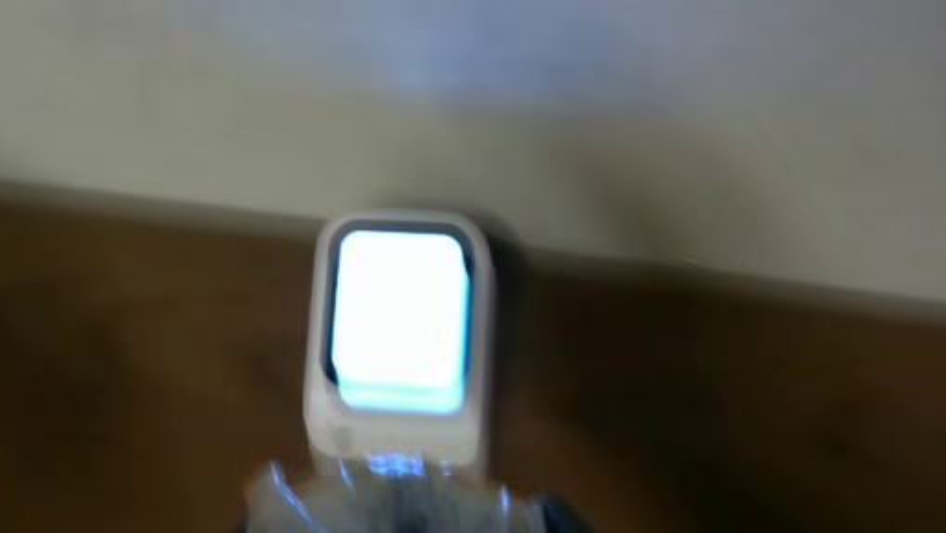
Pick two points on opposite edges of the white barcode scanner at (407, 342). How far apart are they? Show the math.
Physical size: about 8.9 cm
Endpoints: (308, 339), (490, 345)
Apparent size = sqrt((490 - 308)^2 + (345 - 339)^2) = 182 px
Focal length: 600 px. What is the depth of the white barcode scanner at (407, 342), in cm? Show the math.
Distance = focal length * physical size / apparent size = 600 * 8.9 / 182 = 29.3 cm
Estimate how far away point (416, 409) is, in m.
0.287
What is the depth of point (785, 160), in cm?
28.5
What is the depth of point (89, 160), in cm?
40.9
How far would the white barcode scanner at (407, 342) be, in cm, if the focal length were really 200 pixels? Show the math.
Distance = focal length * physical size / apparent size = 200 * 8.9 / 182 = 9.8 cm
